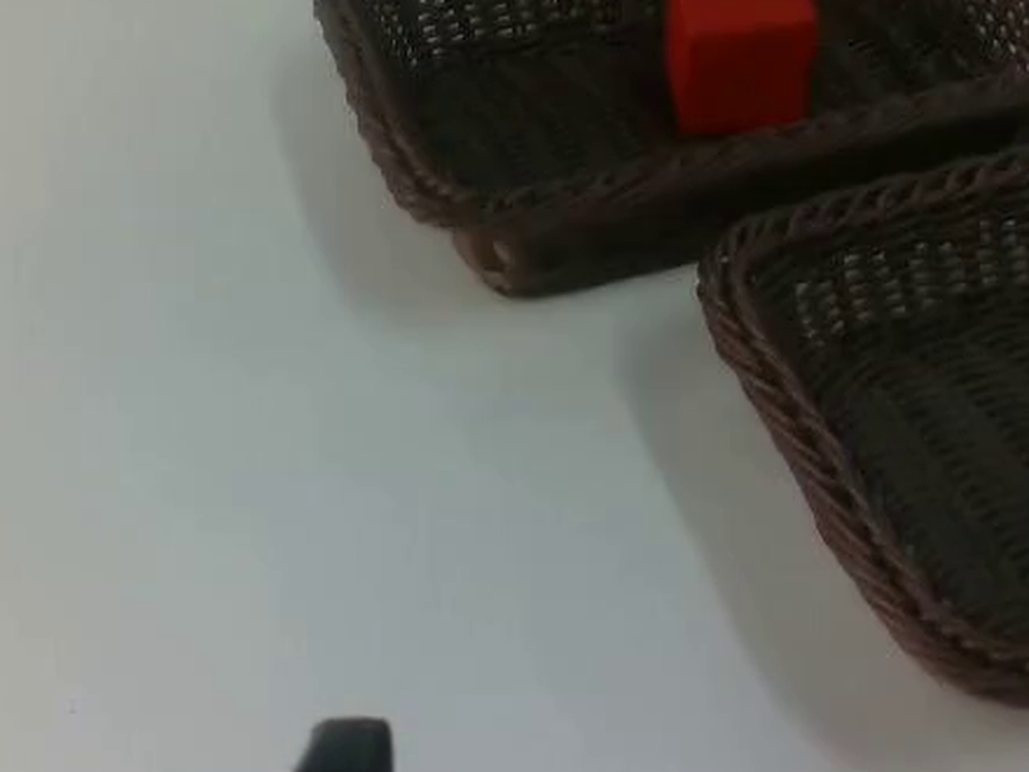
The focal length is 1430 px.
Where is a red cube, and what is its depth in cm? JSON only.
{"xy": [742, 22], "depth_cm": 54.5}
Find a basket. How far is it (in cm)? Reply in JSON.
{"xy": [494, 31], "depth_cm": 62.9}
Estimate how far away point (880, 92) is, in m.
0.595
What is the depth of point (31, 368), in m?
0.556
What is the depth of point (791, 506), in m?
0.484
